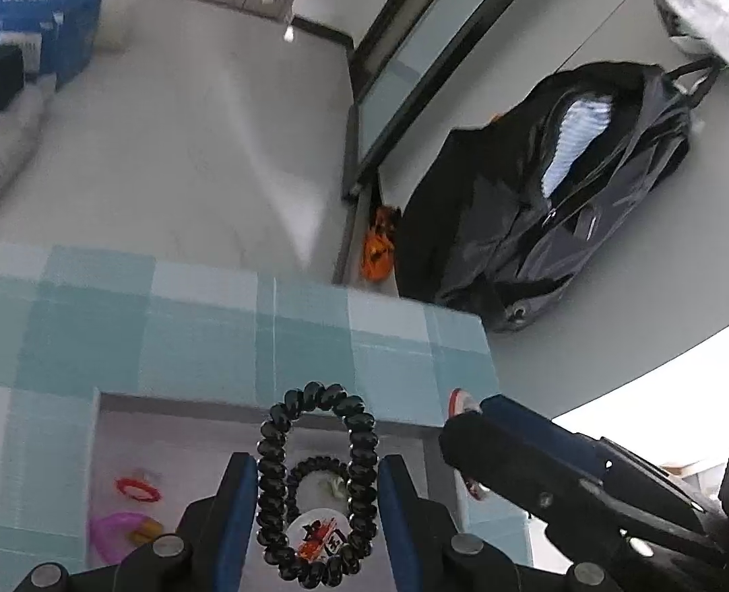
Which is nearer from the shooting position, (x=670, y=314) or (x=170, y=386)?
(x=170, y=386)

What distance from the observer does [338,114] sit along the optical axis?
4.736 ft

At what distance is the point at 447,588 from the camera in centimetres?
6.2

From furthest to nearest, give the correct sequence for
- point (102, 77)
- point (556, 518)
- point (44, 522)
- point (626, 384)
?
point (102, 77) → point (626, 384) → point (44, 522) → point (556, 518)

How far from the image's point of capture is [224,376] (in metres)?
0.230

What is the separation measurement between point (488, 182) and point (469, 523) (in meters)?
0.347

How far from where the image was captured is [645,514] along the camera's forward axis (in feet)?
0.261

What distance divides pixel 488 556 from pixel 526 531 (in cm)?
27.9

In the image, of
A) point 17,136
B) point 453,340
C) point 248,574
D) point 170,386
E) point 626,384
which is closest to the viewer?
point 248,574

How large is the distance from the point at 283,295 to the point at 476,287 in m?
0.282

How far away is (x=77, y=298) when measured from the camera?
0.204m

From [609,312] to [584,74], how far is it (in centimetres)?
28.8

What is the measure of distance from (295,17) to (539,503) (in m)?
2.391

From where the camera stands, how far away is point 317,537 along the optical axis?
19.1 centimetres

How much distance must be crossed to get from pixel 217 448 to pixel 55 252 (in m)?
0.163

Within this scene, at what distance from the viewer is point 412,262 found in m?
0.575

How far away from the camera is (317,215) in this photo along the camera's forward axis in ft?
3.408

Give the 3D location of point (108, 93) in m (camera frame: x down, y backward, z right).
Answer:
(-0.623, -0.929, -0.697)

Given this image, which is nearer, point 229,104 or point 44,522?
point 44,522

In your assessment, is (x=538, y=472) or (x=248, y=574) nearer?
(x=538, y=472)

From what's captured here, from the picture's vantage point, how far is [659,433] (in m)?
0.591

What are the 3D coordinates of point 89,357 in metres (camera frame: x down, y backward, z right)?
(0.029, -0.191, -0.151)

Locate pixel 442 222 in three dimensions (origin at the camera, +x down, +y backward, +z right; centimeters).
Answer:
(-9.4, -51.6, 9.9)
